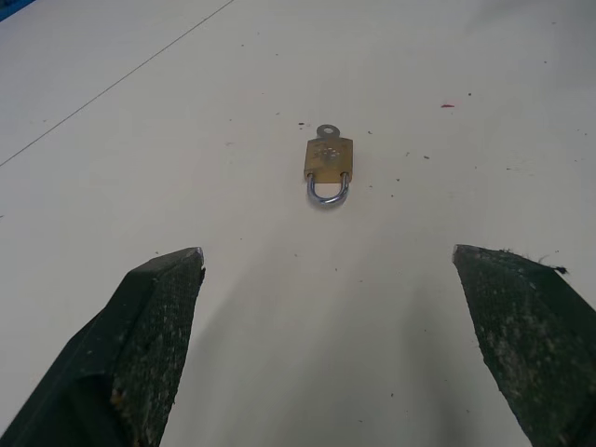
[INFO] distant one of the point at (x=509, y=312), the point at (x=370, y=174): The point at (x=370, y=174).
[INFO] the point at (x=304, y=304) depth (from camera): 14.2 centimeters.
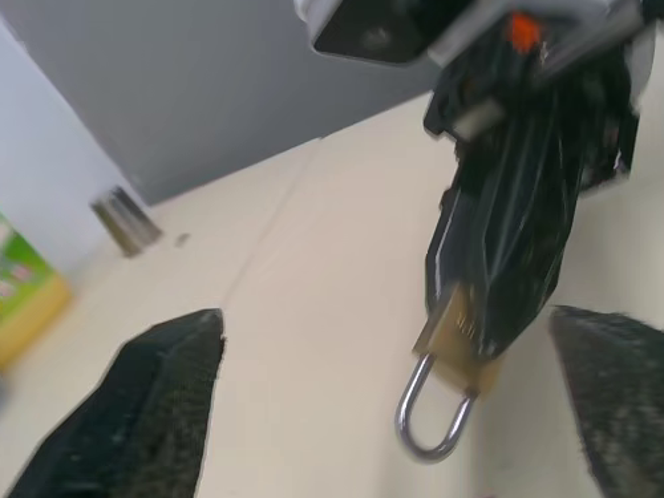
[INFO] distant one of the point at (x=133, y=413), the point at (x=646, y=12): The point at (x=646, y=12).
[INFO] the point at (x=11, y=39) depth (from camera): 73.2 centimeters.
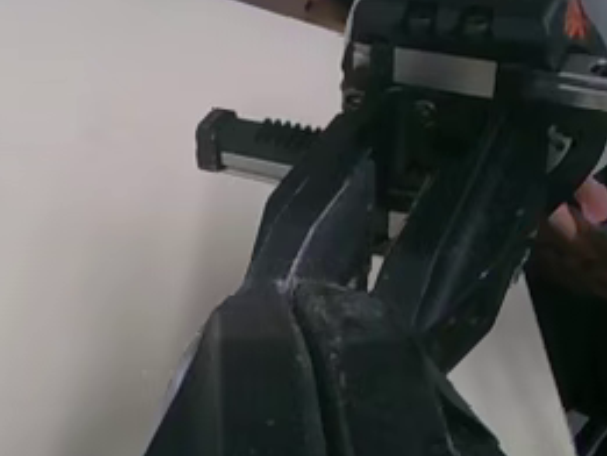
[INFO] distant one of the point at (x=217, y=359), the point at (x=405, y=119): The point at (x=405, y=119).
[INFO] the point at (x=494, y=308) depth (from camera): 13.9 centimeters.
